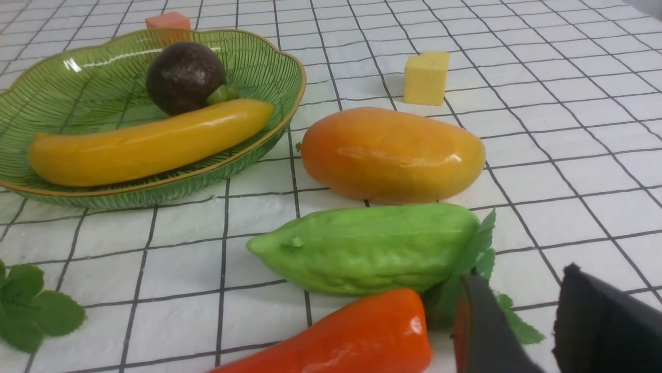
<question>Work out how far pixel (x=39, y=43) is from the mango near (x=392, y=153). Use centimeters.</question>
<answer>They're about 46.8 cm apart.</answer>
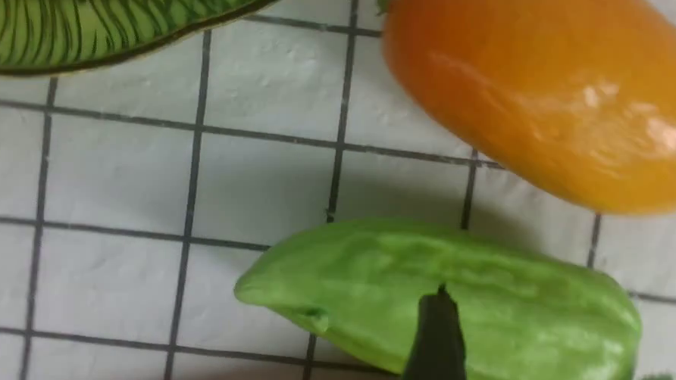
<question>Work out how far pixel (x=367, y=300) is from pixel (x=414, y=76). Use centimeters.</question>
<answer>They're about 7.3 cm apart.</answer>
